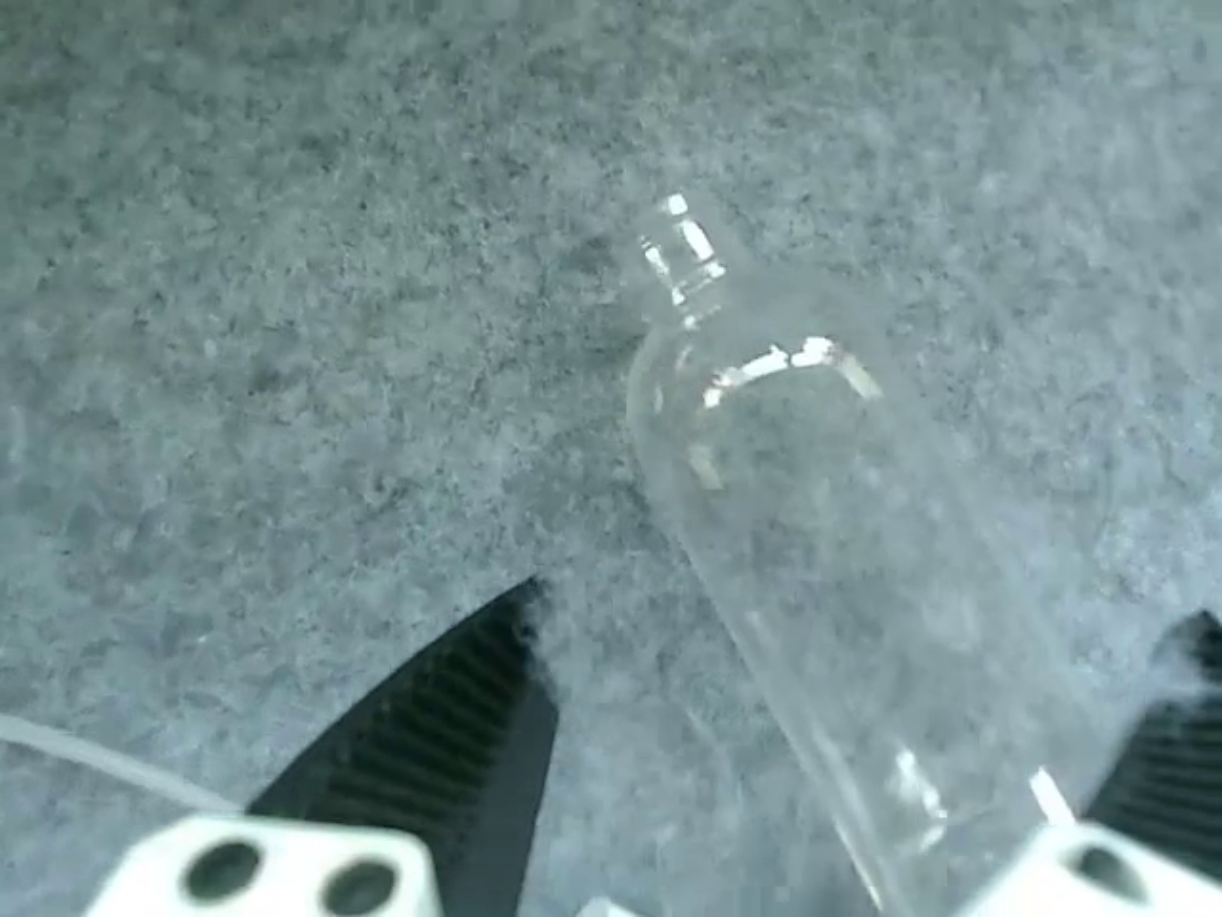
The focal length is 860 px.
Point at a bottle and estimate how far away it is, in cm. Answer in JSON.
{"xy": [812, 495], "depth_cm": 15.0}
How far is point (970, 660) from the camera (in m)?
0.150
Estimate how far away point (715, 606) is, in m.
0.146
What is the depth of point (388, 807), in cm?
8.6
